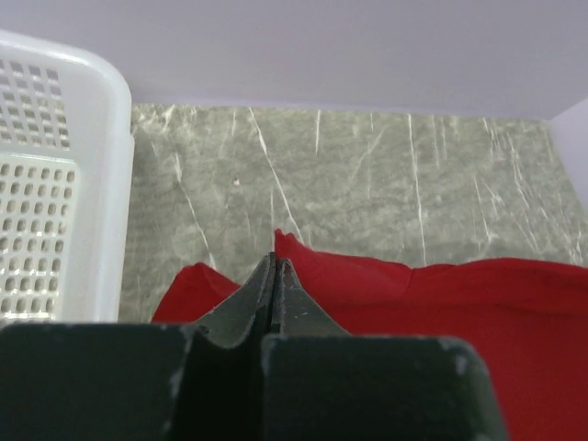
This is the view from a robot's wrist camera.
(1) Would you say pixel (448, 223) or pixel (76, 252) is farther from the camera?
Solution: Pixel (448, 223).
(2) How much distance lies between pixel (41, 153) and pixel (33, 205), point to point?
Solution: Around 1.8 inches.
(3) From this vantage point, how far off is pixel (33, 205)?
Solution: Around 11.6 inches.
